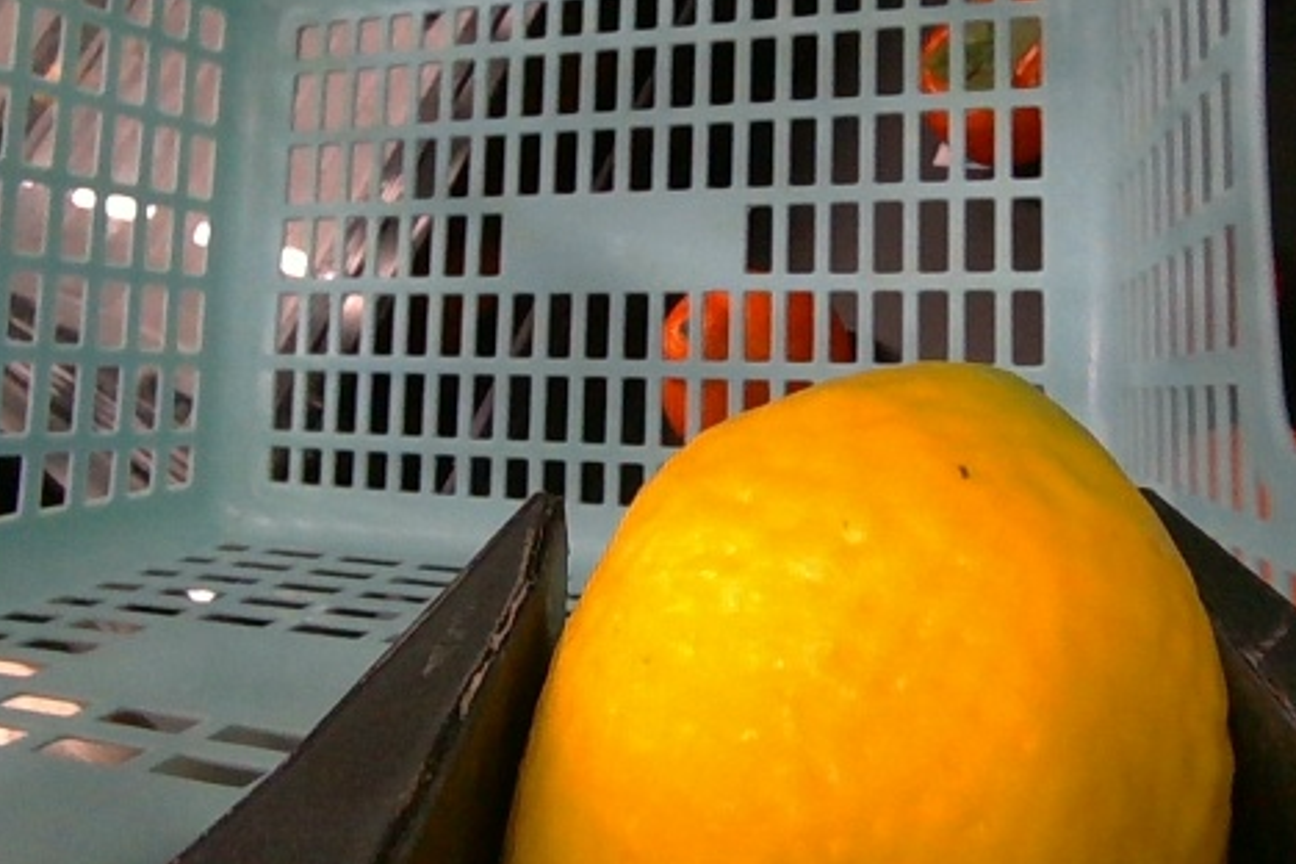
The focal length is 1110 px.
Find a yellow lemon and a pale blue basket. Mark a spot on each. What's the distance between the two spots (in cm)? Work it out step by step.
Yellow lemon: pixel (879, 663), depth ~ 6.4 cm
Pale blue basket: pixel (688, 164), depth ~ 37.2 cm
Difference across the image ~ 6.8 cm
Depth difference = 37.2 - 6.4 = 30.8 cm
Distance = sqrt(difference across the image**2 + depth difference**2) = sqrt(6.8**2 + 30.8**2) = 31.5 cm
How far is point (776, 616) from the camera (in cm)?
6.7
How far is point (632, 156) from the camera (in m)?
0.38
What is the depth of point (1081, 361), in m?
0.32
